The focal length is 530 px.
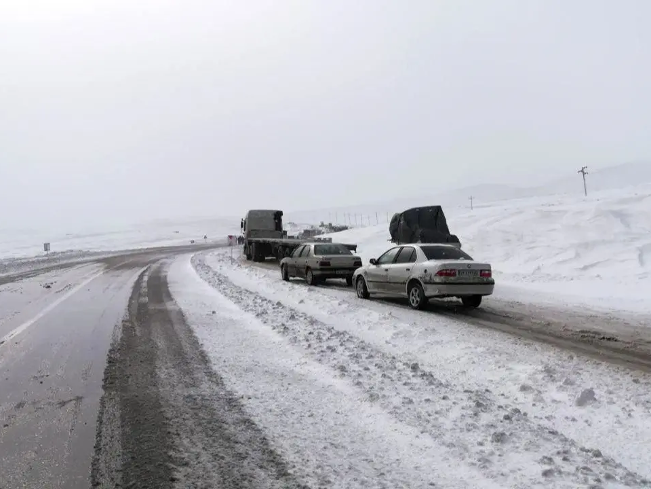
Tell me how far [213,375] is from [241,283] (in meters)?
11.9

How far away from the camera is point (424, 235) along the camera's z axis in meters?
20.7

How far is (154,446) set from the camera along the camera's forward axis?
446cm

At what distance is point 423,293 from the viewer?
451 inches

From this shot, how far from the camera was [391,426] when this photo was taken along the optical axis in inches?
186

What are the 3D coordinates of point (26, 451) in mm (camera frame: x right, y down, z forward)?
(-2464, 1709, 4512)

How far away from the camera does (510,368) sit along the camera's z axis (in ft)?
21.3

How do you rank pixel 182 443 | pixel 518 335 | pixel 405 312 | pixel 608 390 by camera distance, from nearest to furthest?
1. pixel 182 443
2. pixel 608 390
3. pixel 518 335
4. pixel 405 312

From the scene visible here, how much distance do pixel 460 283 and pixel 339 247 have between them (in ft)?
25.2

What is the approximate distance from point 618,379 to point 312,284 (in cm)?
1228

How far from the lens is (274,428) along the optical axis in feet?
15.6

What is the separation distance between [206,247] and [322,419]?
5639cm

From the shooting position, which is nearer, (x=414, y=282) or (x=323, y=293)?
(x=414, y=282)

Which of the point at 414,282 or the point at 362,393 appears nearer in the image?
the point at 362,393

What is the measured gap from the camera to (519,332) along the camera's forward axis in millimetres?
8802

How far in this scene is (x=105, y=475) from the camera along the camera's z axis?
3972 mm

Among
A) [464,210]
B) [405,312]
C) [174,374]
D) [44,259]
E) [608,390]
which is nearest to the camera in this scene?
[608,390]

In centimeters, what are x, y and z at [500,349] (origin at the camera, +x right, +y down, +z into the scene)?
(252, 151, 750)

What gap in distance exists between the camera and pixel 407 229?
837 inches

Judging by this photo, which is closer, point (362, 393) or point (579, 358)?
point (362, 393)

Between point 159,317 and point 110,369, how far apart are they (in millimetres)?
4287

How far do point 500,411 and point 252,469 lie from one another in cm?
243

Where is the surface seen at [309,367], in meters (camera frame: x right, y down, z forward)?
(-0.20, 1.59, 6.86)
